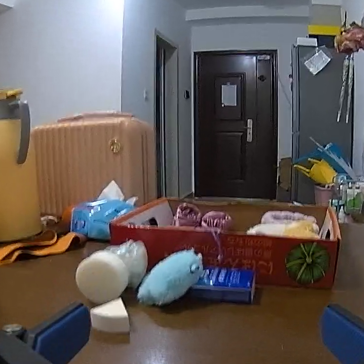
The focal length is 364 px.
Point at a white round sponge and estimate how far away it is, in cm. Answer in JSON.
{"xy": [101, 277], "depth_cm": 40.7}
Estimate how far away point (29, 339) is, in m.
0.091
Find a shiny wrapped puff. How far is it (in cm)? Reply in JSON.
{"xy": [133, 255], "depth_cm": 44.4}
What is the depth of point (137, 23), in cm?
297.1
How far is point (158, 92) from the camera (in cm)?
382.9
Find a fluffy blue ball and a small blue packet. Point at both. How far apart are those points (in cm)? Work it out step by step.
Fluffy blue ball: at (170, 277), depth ≈ 40.2 cm
Small blue packet: at (225, 284), depth ≈ 41.9 cm
Gap in the image plane ≈ 6.3 cm
Depth gap = 41.9 - 40.2 = 1.7 cm
Total distance = √(gap in the image plane² + depth gap²) = √(6.3² + 1.7²) = 6.5 cm
